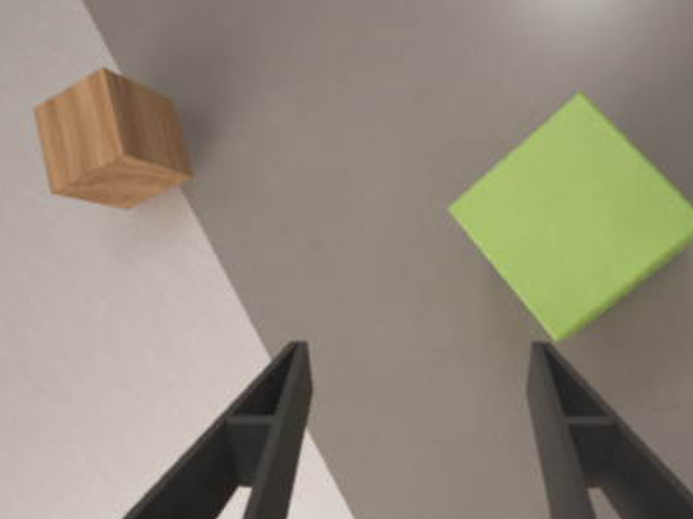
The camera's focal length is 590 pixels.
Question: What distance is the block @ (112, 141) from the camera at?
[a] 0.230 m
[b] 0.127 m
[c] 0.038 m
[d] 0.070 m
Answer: a

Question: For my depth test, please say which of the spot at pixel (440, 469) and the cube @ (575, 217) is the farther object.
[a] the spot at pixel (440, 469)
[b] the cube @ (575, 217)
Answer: a

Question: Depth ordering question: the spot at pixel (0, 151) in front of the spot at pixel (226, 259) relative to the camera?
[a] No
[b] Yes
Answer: a

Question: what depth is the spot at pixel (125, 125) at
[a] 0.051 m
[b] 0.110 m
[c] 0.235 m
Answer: c

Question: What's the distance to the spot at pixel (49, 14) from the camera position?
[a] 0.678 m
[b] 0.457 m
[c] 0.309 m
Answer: c

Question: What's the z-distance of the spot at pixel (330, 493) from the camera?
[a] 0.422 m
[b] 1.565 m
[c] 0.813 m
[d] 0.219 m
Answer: d

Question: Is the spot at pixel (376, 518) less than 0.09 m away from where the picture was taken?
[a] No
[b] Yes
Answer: a

